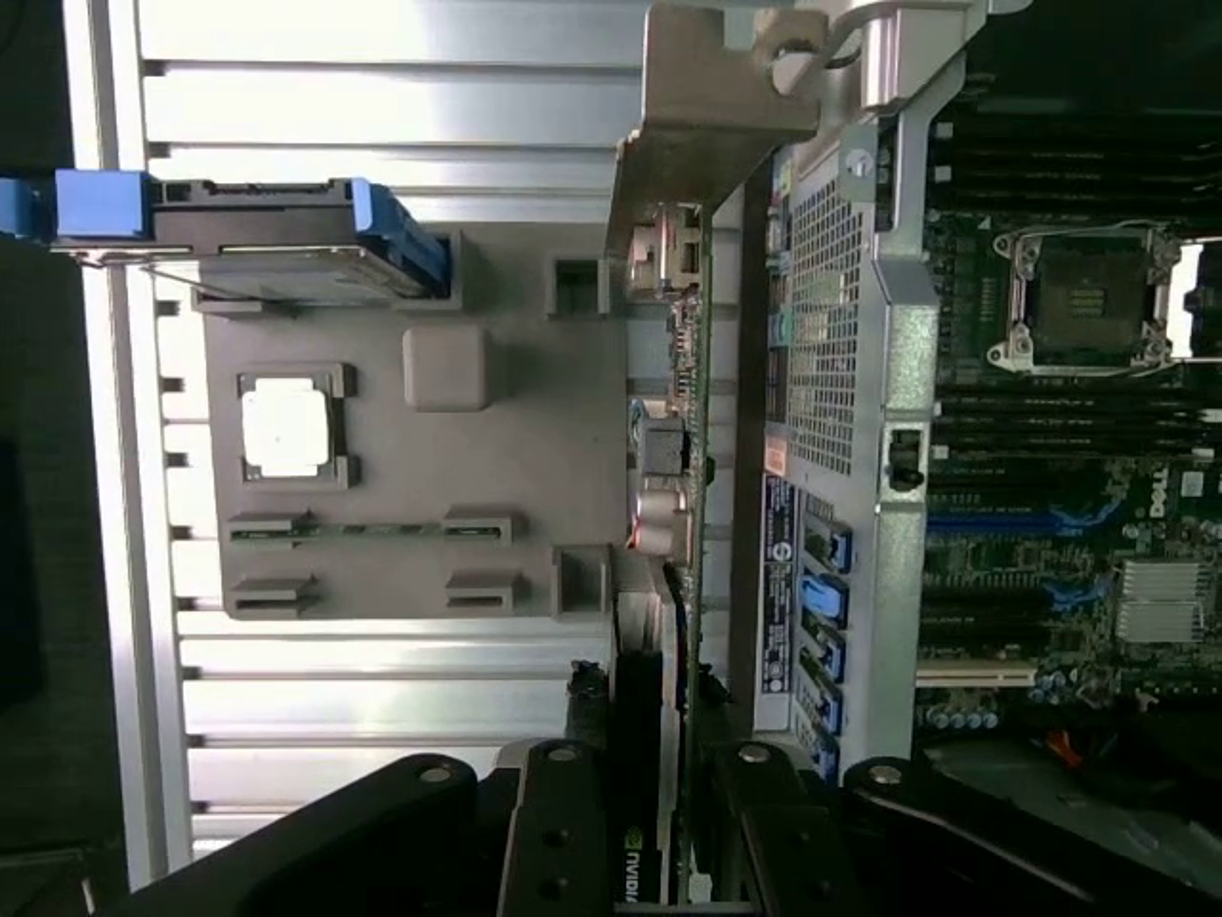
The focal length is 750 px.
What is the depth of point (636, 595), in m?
0.136
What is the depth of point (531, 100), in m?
0.384
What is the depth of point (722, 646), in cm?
42.0
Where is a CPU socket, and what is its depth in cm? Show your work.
Pixel: (1093, 285)
Endpoints: (1009, 299), (1167, 299)
Size in pixels = 1167 − 1009 = 158 px
Actual size ≈ 8.2 cm
Distance = focal length × actual size / size in pixels = 750 × 8.2 / 158 = 38.9 cm
